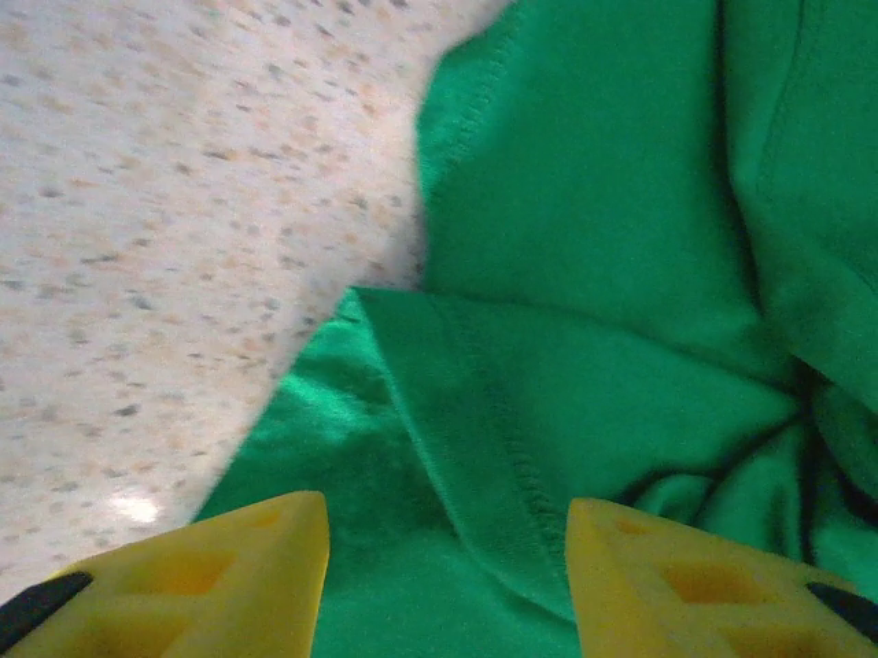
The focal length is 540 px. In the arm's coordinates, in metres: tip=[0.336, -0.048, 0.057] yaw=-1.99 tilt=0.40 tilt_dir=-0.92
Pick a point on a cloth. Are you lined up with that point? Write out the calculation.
Cloth: at (641, 322)
Where the gripper would land: (423, 469)
Gap right in the image ~ 0.062 m
Gap up in the image ~ 0.030 m
Image right, in the arm's axes = (cos(yaw), sin(yaw)) = (cos(-1.99), sin(-1.99)) = (-0.407, -0.913)
Image up, in the arm's axes = (-sin(yaw), cos(yaw)) = (0.913, -0.407)
Move = gap right * image right + gap up * image up = 0.062 * (-0.407, -0.913) + 0.030 * (0.913, -0.407) = (0.002, -0.069) m
Goal = tip + move = (0.336, -0.048) + (0.002, -0.069) = (0.338, -0.117) m
Distance to move = sqrt(0.002**2 + (-0.069)**2) = 0.069 m
Lined up (within 0.02 m)? 0.069 >= 0.02, so no
